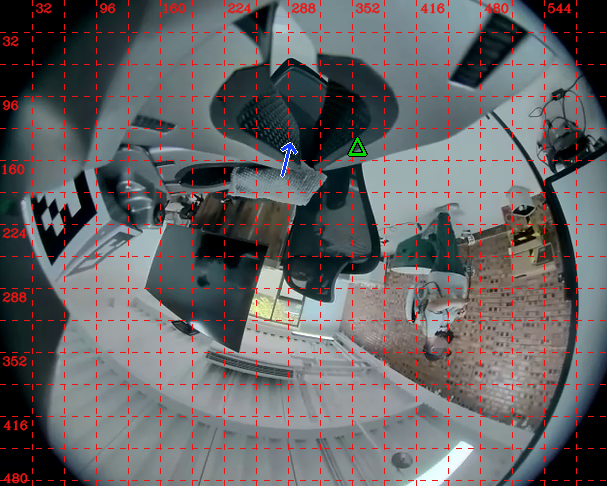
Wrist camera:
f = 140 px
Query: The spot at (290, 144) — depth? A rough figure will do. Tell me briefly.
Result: 70 mm or so.
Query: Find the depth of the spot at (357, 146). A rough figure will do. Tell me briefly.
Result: Roughly 54 mm from the viewpoint.
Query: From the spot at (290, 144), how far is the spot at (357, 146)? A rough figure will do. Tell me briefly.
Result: 35 mm
